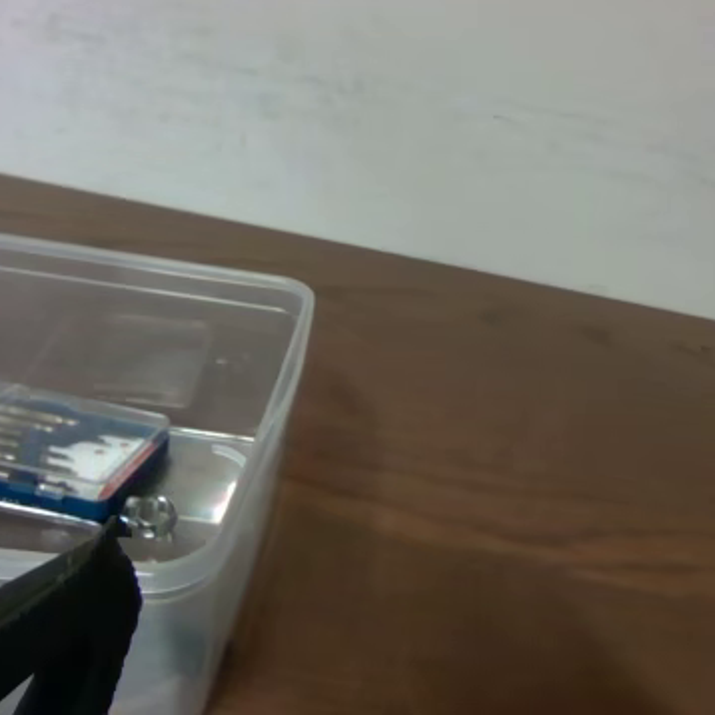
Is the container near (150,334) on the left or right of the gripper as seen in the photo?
left
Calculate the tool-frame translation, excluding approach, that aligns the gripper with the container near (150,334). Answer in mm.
left by 154, down by 62
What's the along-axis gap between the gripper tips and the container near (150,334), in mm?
241
